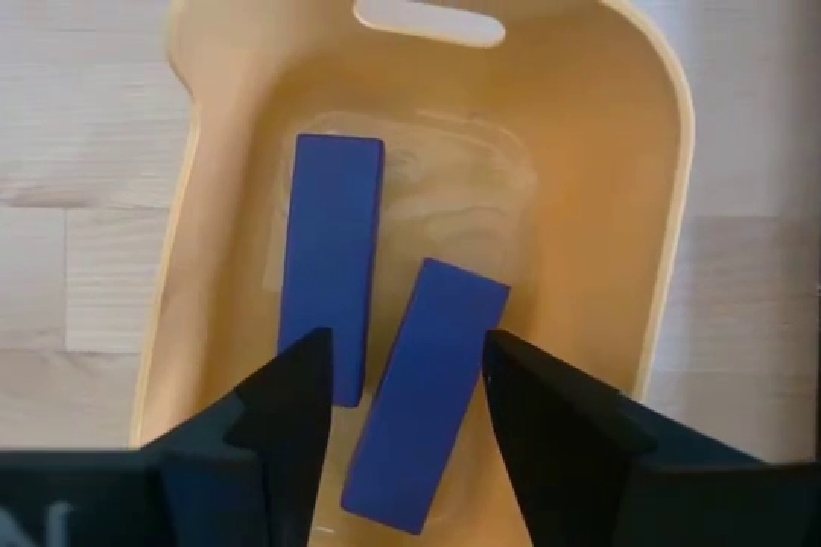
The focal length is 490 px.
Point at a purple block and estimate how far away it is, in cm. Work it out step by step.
Location: (420, 386)
Edge pixels: (382, 382), (465, 411)
Apparent span = sqrt((465 - 382)**2 + (411 - 382)**2) = 88 px
Actual span ~ 2.4 cm
Distance from the camera = focal length * actual span / apparent span = 490 * 2.4 / 88 = 13.4 cm
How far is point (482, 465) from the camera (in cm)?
15.1
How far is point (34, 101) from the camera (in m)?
0.16
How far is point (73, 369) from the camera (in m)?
0.16
